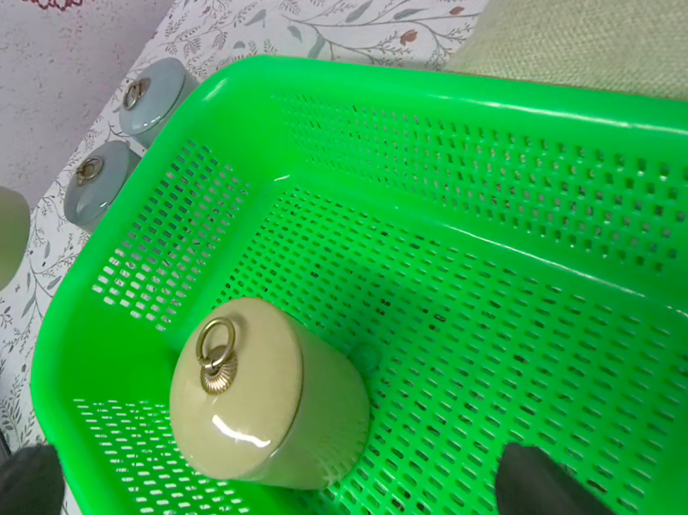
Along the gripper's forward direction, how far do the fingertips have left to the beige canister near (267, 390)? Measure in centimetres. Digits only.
9.5

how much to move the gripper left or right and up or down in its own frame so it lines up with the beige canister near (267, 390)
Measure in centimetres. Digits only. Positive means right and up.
(-0.6, -7.8)

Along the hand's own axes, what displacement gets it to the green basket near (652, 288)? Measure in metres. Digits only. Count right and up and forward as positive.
(+0.181, -0.047, +0.128)

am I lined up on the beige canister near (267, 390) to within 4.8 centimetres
nope

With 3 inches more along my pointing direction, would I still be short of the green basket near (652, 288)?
yep

